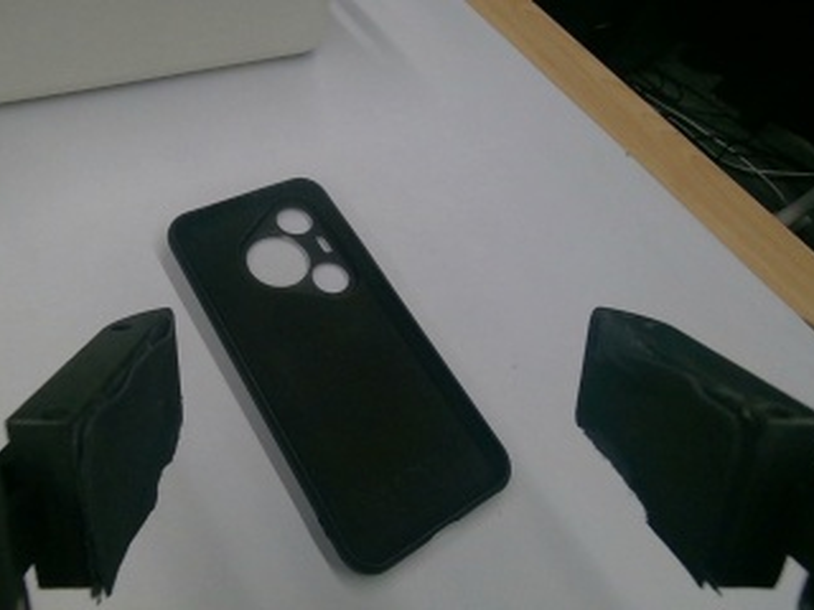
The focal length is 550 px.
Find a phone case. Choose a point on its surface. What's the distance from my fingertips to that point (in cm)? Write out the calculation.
Where the fingertips would meet: pixel (372, 347), depth ≈ 11.2 cm
Phone case: pixel (331, 369), depth ≈ 22.9 cm
Forward = object depth - fingertip depth = 22.9 - 11.2 = 11.7 cm
Right of the fingertips ≈ -0.7 cm
Down from the fingertips ≈ 1.8 cm
Straight-line distance = sqrt(forward^2 + right^2 + down^2) = sqrt(11.7^2 + (-0.7)^2 + 1.8^2) = 11.9 cm
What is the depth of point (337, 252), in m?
0.26
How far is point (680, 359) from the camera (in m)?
0.07
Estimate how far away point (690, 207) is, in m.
0.36
